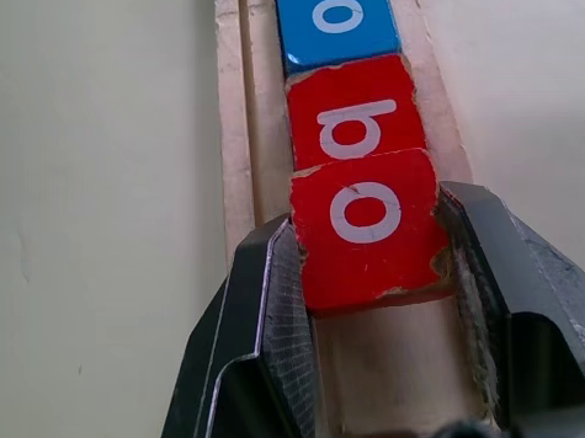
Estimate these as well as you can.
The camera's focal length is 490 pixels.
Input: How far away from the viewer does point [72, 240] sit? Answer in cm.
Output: 12.8
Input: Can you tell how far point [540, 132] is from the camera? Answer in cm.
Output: 12.8
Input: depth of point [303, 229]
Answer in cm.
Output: 9.8
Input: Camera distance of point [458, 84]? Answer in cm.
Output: 13.5
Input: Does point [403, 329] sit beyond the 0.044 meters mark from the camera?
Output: Yep
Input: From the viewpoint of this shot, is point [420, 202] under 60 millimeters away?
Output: Nope
